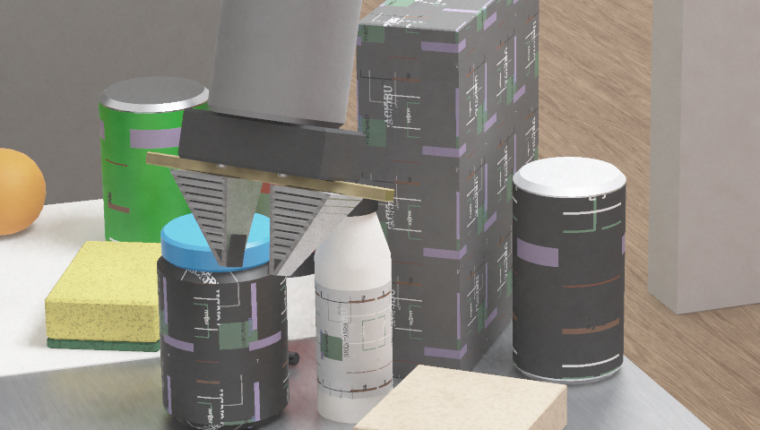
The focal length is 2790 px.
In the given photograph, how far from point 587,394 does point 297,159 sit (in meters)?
0.360

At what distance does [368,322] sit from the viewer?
5.152 feet

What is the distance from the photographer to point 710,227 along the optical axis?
4080 millimetres

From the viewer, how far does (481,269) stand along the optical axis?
5.446 feet

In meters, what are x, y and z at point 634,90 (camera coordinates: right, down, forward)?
(0.476, -0.232, 5.224)

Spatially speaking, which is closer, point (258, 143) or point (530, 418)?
point (258, 143)

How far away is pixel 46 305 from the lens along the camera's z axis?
5.554 ft

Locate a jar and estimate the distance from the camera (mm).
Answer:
(221,331), 1555 mm

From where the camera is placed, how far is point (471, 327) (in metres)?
1.651

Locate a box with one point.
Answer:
(448, 164)

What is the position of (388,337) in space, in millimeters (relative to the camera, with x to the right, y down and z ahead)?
(5, 69, 1585)

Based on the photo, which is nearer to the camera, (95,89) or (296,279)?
(296,279)

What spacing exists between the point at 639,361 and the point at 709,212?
27.1 centimetres

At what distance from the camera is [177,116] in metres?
1.811

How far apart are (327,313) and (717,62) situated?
2.497m

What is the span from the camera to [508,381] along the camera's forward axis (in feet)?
5.179

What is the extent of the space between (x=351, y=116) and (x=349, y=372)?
3.524 meters

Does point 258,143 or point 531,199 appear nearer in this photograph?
point 258,143

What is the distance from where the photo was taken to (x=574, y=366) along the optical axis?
5.348 ft
